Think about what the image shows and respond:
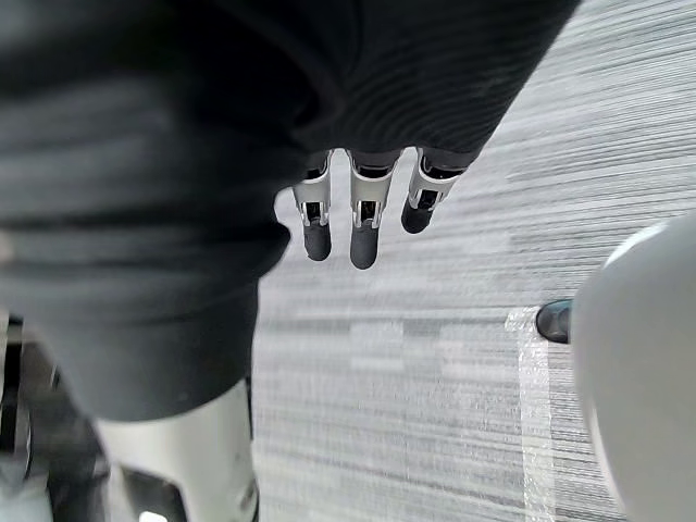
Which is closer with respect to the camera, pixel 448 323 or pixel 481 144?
pixel 481 144

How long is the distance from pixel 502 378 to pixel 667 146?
0.367 m

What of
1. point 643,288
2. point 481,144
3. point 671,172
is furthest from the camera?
point 671,172

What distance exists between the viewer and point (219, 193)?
0.144 ft

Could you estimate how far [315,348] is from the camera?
63.3cm

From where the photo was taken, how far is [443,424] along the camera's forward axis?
1.663 feet

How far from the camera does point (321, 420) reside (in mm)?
612

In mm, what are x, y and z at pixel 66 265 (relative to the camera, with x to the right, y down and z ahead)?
(-35, -1, 42)

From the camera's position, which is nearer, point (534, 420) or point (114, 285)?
point (114, 285)

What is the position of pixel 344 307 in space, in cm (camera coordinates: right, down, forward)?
(1.1, 6.0, 61.0)

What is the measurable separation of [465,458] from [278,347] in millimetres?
386

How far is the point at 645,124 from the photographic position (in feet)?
1.379

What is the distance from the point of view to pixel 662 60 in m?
0.417

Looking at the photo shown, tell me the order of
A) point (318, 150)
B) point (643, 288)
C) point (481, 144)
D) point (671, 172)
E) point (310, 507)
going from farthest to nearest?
point (310, 507)
point (671, 172)
point (643, 288)
point (481, 144)
point (318, 150)

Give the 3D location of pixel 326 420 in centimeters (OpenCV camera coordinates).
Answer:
(-2.1, 26.9, 60.7)

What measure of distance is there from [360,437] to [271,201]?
596mm

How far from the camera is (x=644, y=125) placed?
0.420 m

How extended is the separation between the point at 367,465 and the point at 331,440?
0.251 feet

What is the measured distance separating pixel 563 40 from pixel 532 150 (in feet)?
0.563

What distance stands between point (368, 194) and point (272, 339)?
59.6 centimetres

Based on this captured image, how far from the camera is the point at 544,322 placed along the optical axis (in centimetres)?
44.6

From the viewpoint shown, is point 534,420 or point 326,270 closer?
point 534,420

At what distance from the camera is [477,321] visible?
49.3 centimetres
